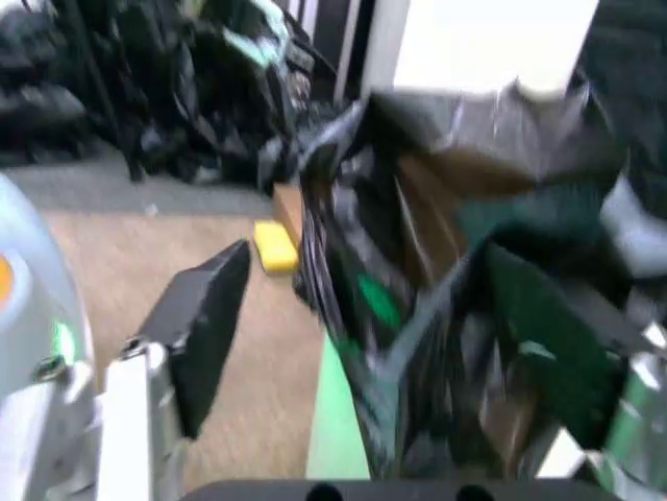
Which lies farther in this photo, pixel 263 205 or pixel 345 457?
pixel 263 205

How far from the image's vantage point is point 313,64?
1223mm

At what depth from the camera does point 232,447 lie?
0.411m

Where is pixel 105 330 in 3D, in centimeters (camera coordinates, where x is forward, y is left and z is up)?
(49.3, 32.5, -8.3)

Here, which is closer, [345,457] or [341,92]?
[345,457]

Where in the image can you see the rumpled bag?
(438, 252)

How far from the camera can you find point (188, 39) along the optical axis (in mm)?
792

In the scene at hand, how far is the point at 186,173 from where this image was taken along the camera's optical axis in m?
0.835

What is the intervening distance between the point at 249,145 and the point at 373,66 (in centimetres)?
57.3

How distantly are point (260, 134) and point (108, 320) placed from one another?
507 millimetres

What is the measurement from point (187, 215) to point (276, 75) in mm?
331

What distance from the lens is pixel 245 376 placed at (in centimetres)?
49.3

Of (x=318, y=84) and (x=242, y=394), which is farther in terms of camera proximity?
(x=318, y=84)

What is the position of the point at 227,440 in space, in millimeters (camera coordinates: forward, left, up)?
(415, 123, -172)

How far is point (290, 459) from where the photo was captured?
1.376 feet

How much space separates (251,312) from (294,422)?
0.606 ft

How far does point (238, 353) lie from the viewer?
1.705 ft

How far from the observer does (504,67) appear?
0.564 m
